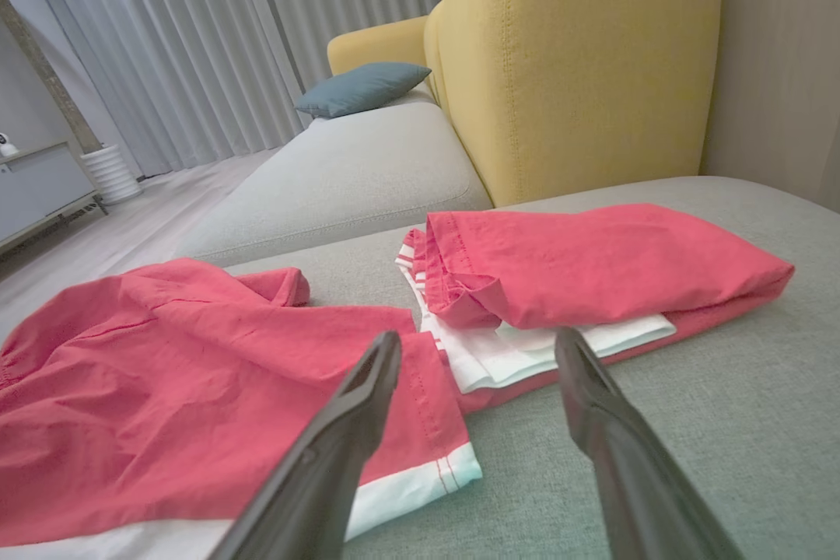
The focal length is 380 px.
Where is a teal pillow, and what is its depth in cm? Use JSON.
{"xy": [359, 90], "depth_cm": 152.0}
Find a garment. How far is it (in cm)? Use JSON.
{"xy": [615, 263], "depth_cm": 23.9}
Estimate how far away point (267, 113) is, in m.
3.342
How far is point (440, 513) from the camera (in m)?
0.170
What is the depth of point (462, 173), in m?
0.696
